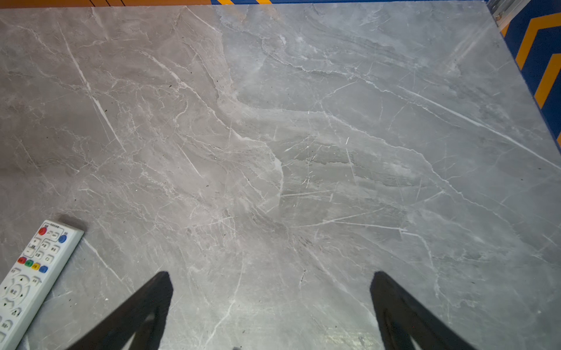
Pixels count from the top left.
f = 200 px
### does the camera sit more than 0.7 metres from the spot at (x=385, y=92)
(Y/N)
N

### What's the straight distance from the spot at (x=290, y=137) over to the spot at (x=507, y=172)? Reply in plain English.
approx 0.286 metres

### Need depth of the spot at (x=290, y=137) from the camera. Reply in plain English.
About 0.290 metres.

### distance camera the spot at (x=464, y=314)
Reply in plain English.
The camera is 0.206 metres from the spot at (x=464, y=314).

### Tell me the distance from the camera to the spot at (x=97, y=175). Reply in plain English.
Depth: 0.284 metres.

### Estimate, in the real 3D scene, the distance from the spot at (x=97, y=175) to the spot at (x=159, y=108). Reply in plain English.
~0.129 metres

### Say how far the spot at (x=385, y=92) is from the spot at (x=296, y=27). Reply in plain English.
Approximately 0.203 metres.

### Check which of the spot at (x=159, y=108) and the spot at (x=296, y=27) is farther from the camera. Reply in plain English.
The spot at (x=296, y=27) is farther.

